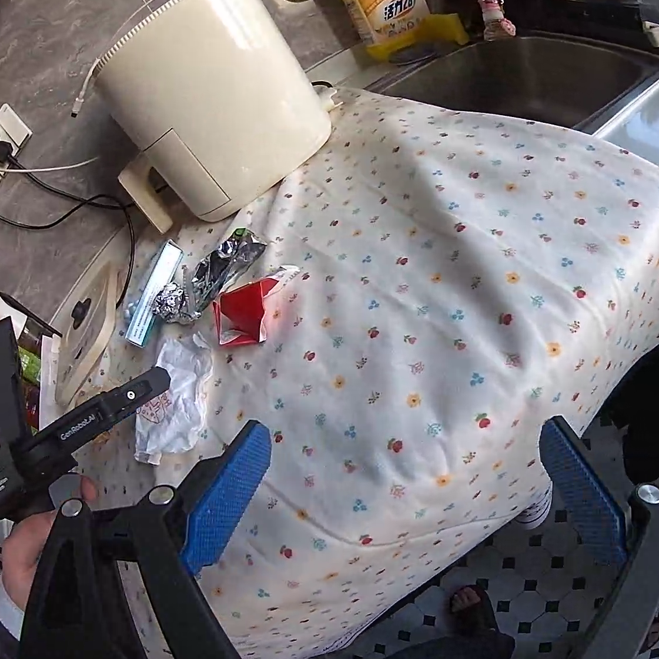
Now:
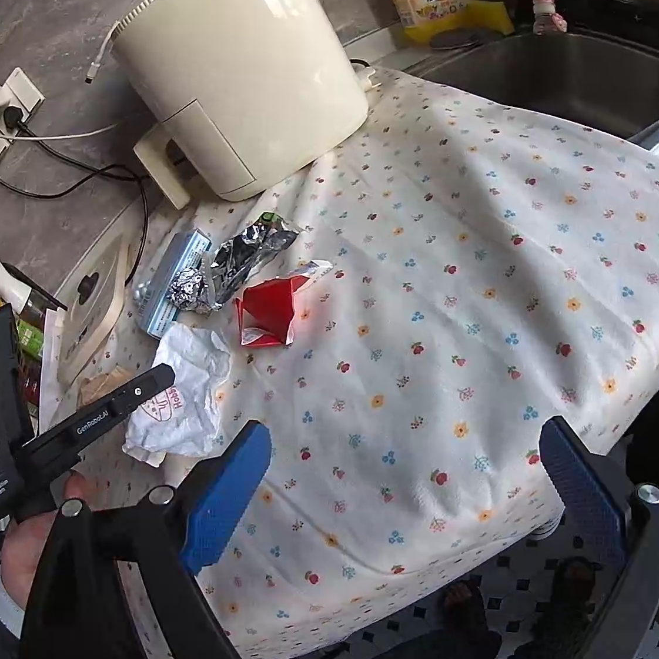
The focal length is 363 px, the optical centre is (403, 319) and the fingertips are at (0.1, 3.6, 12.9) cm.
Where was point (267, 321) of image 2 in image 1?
[243, 322]
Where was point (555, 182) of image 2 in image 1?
[497, 173]
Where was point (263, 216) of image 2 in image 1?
[235, 231]
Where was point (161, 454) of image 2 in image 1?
[159, 455]
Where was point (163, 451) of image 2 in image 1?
[159, 452]
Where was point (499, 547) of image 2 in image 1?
[481, 530]
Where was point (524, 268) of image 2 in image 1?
[466, 252]
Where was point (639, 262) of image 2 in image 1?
[579, 235]
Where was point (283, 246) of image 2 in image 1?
[255, 257]
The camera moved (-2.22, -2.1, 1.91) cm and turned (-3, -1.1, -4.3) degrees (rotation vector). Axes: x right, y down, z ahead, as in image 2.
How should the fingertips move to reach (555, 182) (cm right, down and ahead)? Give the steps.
In image 1: (497, 173)
Lens distortion: too large to triangulate
Depth ≈ 22.0 cm
Right of the camera ≈ 10.4 cm
Down from the camera ≈ -9.4 cm
From the fingertips = (right, down, depth) - fingertips = (10.4, -9.4, 22.0) - (0.1, 3.6, 12.9) = (10.3, -13.0, 9.1) cm
Would closing now pinch that exact spot? no
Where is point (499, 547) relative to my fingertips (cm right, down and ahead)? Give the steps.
In image 1: (481, 530)
Lens distortion: too large to triangulate
Depth ≈ 24.6 cm
Right of the camera ≈ 7.8 cm
Down from the camera ≈ 18.6 cm
From the fingertips = (right, down, depth) - fingertips = (7.8, 18.6, 24.6) - (0.1, 3.6, 12.9) = (7.7, 15.0, 11.7) cm
Would closing now pinch that exact spot? no
